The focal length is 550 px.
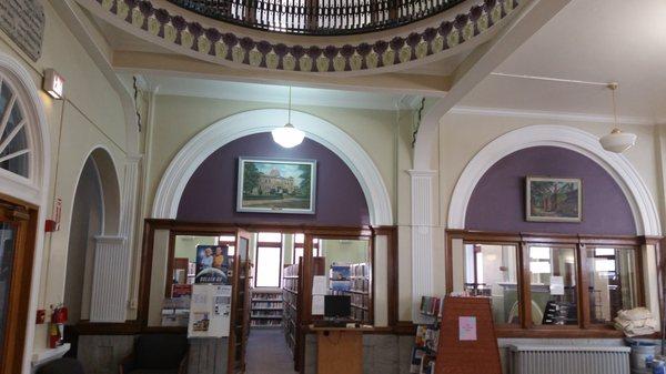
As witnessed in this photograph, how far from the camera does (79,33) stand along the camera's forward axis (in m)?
5.34

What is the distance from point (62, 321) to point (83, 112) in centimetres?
213

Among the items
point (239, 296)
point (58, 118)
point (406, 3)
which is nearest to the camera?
point (58, 118)

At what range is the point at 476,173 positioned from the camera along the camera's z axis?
8648 mm

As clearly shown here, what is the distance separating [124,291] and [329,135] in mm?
3743

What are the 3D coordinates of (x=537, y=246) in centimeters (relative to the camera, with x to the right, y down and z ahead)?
(330, 97, 881)

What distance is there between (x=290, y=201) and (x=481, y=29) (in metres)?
3.98

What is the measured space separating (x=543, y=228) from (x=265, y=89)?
4.90 metres

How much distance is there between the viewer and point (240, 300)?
8133mm

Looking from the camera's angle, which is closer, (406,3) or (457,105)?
(406,3)

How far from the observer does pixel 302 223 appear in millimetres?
8422

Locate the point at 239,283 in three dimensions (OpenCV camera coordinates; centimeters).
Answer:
(-138, 142, 802)

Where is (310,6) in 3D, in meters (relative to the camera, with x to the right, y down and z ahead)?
(-0.29, -2.29, 6.90)

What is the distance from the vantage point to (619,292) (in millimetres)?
8875

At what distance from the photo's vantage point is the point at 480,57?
5957 millimetres

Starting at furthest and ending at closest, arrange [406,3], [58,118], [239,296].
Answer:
1. [239,296]
2. [406,3]
3. [58,118]

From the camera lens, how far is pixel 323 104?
339 inches

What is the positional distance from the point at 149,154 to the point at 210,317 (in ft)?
8.49

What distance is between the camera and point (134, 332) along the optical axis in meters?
7.58

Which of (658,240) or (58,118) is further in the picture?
(658,240)

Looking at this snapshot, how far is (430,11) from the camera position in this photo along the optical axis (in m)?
6.30

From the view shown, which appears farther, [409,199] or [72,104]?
[409,199]

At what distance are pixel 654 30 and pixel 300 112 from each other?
4820 mm
